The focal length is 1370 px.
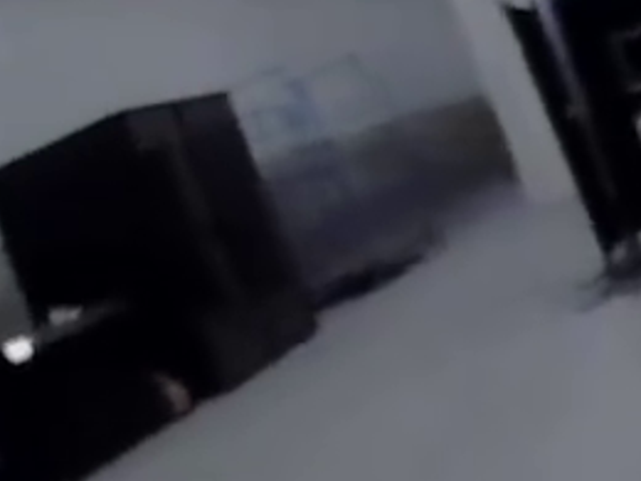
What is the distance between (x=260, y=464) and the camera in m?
6.204

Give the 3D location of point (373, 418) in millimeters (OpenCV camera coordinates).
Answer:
(239, 823, 6280)

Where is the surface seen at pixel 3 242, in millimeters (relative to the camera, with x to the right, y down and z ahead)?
(-1991, 30, 8294)

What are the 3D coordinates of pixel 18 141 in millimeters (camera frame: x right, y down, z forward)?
(-1924, -605, 8406)

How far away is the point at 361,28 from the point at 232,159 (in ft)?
10.370

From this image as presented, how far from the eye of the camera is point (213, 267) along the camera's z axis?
844.9 centimetres

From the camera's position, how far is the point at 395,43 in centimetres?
1179.7

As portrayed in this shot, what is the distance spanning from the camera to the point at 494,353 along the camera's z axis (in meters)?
6.607

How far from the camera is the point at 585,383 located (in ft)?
17.523

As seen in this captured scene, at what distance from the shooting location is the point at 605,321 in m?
6.347

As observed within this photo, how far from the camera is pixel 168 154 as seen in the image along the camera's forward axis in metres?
8.295

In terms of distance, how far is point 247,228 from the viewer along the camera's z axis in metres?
8.899

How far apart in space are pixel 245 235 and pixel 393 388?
2.358m

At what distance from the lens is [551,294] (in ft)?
24.693
